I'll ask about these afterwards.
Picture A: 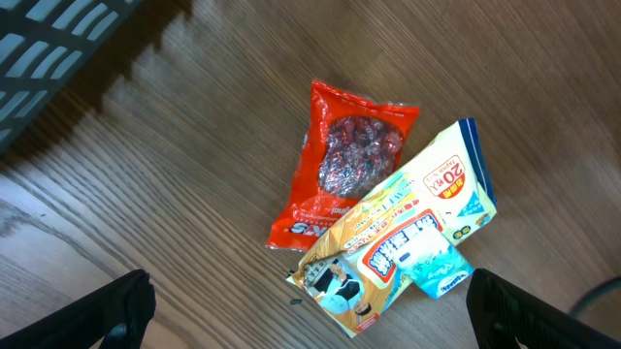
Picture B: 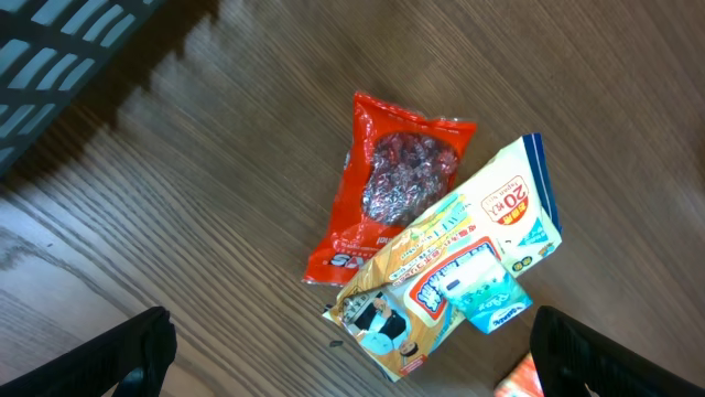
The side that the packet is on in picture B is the right.
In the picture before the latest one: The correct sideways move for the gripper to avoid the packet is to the left.
